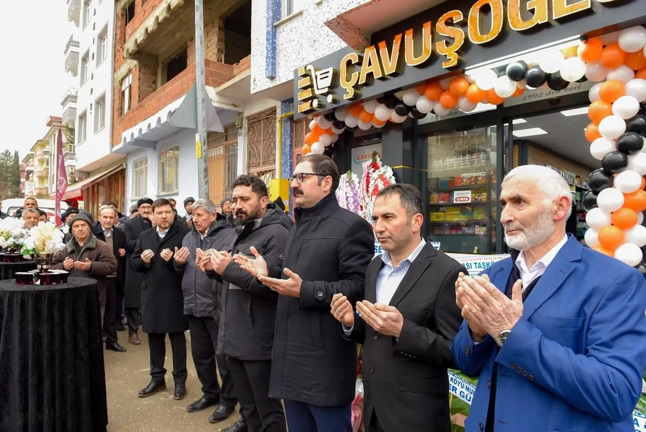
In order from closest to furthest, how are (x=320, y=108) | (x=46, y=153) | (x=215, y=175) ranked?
1. (x=320, y=108)
2. (x=215, y=175)
3. (x=46, y=153)

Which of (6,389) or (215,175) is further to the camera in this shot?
(215,175)

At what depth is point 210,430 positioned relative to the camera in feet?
12.3

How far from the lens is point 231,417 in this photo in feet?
13.2

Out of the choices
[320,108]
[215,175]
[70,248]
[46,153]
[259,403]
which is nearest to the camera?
[259,403]

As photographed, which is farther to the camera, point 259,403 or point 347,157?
point 347,157

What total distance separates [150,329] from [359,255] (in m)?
2.84

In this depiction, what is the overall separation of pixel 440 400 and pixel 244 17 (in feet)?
41.0

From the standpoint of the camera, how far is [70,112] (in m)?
26.4

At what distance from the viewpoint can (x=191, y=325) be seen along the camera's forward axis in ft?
14.1

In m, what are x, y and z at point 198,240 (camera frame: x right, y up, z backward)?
(-1.27, -0.25, -4.36)

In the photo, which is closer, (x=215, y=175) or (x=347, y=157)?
(x=347, y=157)

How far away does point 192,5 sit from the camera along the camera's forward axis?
36.4 feet

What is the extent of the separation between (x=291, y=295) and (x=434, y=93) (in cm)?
405

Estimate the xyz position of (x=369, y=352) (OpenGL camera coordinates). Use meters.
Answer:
(0.23, -0.68, -2.14)

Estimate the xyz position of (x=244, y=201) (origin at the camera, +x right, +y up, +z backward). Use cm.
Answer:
(-61, 11, -330)

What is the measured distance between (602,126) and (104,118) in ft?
64.1

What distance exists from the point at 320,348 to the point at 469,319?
1128 millimetres

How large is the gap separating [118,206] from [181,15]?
34.2ft

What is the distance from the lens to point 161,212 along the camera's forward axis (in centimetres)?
463

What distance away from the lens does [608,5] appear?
388cm

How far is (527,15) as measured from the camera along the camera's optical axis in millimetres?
4555

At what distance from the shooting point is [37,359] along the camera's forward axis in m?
3.31
